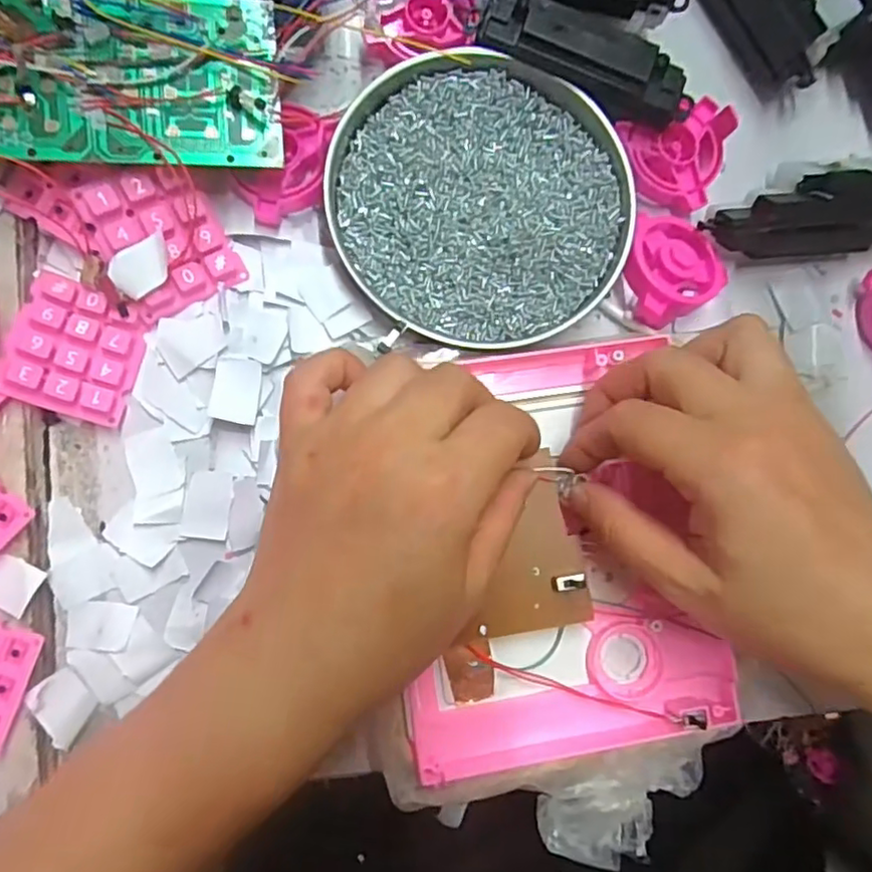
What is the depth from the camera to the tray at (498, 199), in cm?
28.8
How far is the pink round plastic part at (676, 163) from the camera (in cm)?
30.2
